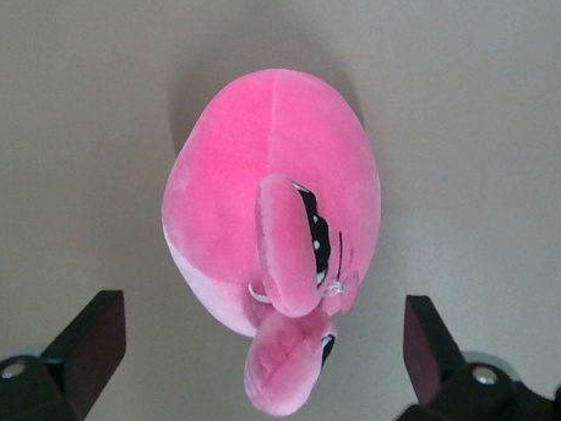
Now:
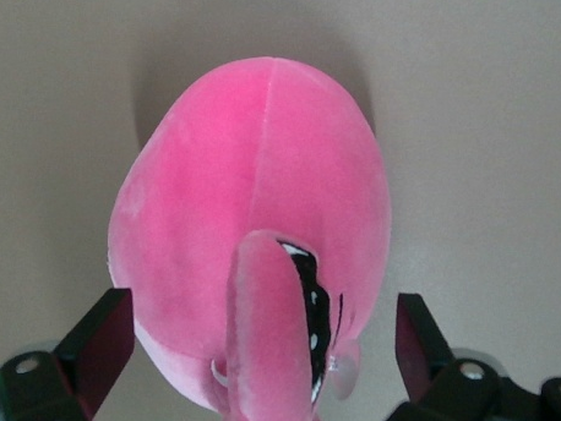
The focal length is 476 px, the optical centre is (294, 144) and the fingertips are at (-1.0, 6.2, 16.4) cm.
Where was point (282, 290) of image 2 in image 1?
[290, 202]
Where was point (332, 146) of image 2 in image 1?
[325, 126]
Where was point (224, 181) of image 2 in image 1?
[247, 154]
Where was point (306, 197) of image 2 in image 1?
[308, 161]
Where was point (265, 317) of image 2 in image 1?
[280, 216]
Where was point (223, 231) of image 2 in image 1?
[249, 187]
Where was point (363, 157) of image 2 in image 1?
[349, 134]
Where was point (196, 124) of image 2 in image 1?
[222, 119]
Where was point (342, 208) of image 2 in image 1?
[335, 168]
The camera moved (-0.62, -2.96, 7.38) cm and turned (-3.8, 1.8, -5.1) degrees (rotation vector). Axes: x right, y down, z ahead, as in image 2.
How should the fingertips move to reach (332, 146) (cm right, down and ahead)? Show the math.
In image 1: (325, 126)
Lens distortion: small
Corrected for the turn = (325, 126) rotated by (3.8, -1.8, 5.1) degrees = (313, 97)
Shift in y = 97 − 146 = -49 px
Pixels from centre = 97 − 144 = -47 px
Depth = (focal length × move down − pixels from centre × move ahead) / shift = (476 × (-2.96) − (-47) × 7.38) / (-49) = (-1408.96 − (-346.86)) / (-49) = -1062.1 / (-49) = 21.7 cm
Right of the camera = (x − centre x) × depth / focal length = (332 − 294) × 21.7 / 476 = 1.7 cm
Down from the camera = (y − centre y) × depth / focal length = (146 − 144) × 21.7 / 476 = 0.1 cm
Offset = (right, down, depth) − fingertips = (1.7, 0.1, 21.7) − (-1.0, 6.2, 16.4) = (2.7, -6.1, 5.3) cm
Would closing now pinch that exact spot? no
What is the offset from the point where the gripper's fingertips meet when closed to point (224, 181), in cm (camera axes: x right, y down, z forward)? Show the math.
In image 1: (247, 154)
Lens distortion: small
Corrected for the turn = (247, 154) rotated by (3.8, -1.8, 5.1) degrees = (233, 118)
Shift in y = 118 − 181 = -63 px
Pixels from centre = 118 − 144 = -26 px
Depth = (focal length × move down − pixels from centre × move ahead) / shift = (476 × (-2.96) − (-26) × 7.38) / (-63) = (-1408.96 − (-191.88)) / (-63) = -1217.08 / (-63) = 19.3 cm
Right of the camera = (x − centre x) × depth / focal length = (224 − 294) × 19.3 / 476 = -2.8 cm
Down from the camera = (y − centre y) × depth / focal length = (181 − 144) × 19.3 / 476 = 1.5 cm
Offset = (right, down, depth) − fingertips = (-2.8, 1.5, 19.3) − (-1.0, 6.2, 16.4) = (-1.8, -4.7, 2.9) cm
Would closing now pinch that exact spot? no
